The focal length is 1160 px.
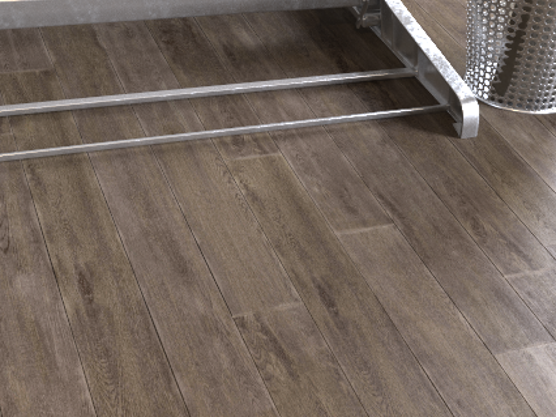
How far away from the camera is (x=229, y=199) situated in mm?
1979

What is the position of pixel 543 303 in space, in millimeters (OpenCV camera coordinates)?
(411, 149, 1793)

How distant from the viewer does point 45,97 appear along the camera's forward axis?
7.28 feet

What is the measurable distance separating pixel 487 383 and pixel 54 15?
1.16m

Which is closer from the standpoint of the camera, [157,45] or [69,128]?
[69,128]

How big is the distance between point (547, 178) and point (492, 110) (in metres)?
0.26

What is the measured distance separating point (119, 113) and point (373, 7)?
69 cm

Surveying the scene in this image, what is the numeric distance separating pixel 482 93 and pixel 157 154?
69 cm

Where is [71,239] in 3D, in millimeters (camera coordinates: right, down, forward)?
(-315, 44, 1860)

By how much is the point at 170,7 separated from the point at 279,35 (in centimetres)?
28

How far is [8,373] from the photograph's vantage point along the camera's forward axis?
5.28 ft

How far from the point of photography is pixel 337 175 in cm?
206

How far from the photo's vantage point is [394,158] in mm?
2126

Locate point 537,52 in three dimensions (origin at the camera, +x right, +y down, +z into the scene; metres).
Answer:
(0.50, -0.30, 2.21)

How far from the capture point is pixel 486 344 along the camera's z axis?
1.70 metres

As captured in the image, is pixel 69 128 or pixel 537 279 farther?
pixel 69 128

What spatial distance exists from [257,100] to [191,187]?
340mm

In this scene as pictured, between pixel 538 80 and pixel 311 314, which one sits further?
pixel 538 80

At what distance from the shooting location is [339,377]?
1.63 m

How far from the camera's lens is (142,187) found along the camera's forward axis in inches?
78.5

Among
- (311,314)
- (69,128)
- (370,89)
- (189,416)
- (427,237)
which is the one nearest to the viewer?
(189,416)

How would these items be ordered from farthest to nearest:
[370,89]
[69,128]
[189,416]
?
1. [370,89]
2. [69,128]
3. [189,416]

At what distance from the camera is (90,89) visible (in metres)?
2.26
